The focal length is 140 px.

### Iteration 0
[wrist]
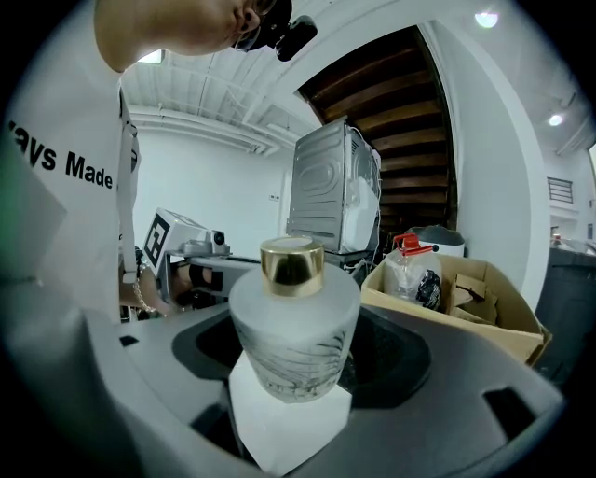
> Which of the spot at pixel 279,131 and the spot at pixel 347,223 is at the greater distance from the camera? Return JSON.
{"answer": "spot at pixel 279,131"}
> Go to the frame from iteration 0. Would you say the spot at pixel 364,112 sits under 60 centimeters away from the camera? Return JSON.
{"answer": false}

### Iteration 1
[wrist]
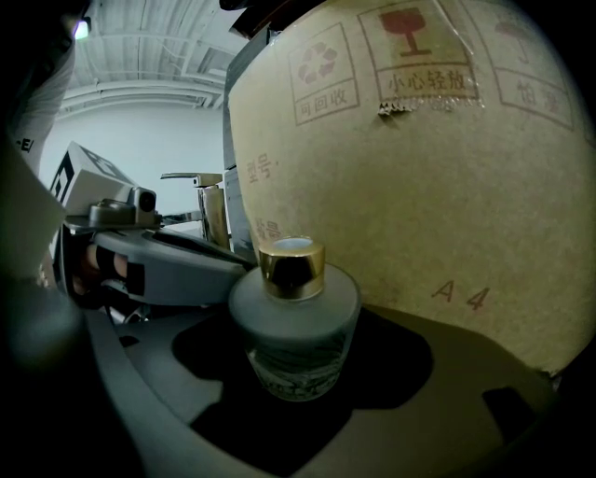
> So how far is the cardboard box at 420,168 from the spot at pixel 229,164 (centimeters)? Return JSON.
{"answer_cm": 93}
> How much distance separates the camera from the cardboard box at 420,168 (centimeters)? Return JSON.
{"answer_cm": 5}
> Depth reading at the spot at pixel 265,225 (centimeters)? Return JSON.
{"answer_cm": 17}
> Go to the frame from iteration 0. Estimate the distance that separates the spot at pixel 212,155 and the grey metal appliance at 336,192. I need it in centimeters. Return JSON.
{"answer_cm": 214}
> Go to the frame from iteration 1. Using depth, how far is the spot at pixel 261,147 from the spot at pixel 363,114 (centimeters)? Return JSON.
{"answer_cm": 10}
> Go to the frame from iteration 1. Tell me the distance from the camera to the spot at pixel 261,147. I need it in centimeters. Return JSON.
{"answer_cm": 13}
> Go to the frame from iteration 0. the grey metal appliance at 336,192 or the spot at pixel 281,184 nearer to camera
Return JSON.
{"answer": "grey metal appliance at 336,192"}
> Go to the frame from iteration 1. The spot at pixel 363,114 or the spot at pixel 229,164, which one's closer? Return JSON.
{"answer": "spot at pixel 363,114"}
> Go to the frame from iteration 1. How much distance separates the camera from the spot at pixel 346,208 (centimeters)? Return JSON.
{"answer_cm": 9}
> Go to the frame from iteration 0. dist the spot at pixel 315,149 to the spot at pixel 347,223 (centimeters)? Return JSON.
{"answer_cm": 57}
